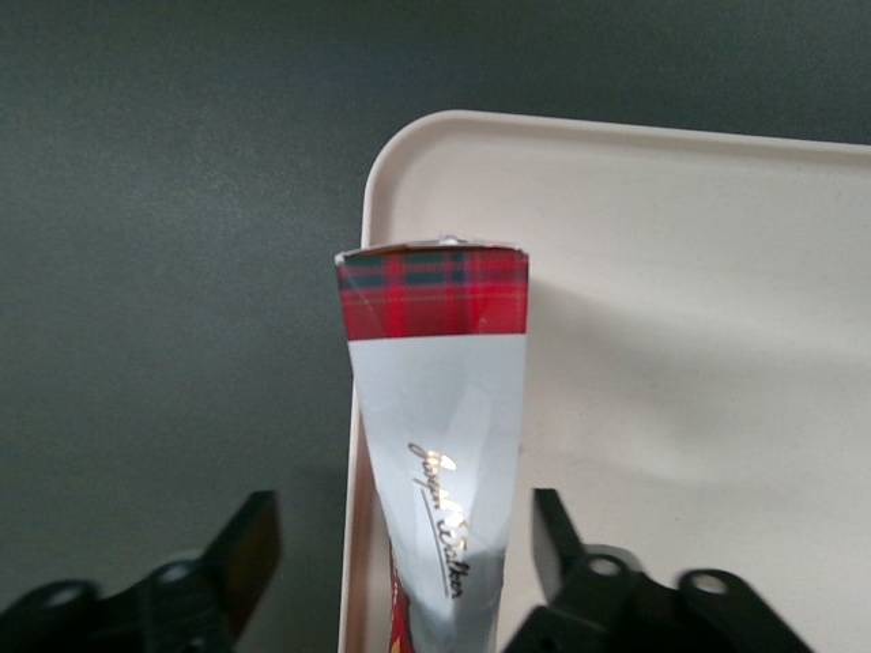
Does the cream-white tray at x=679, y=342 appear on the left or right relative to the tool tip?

right

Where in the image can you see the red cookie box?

x=436, y=395

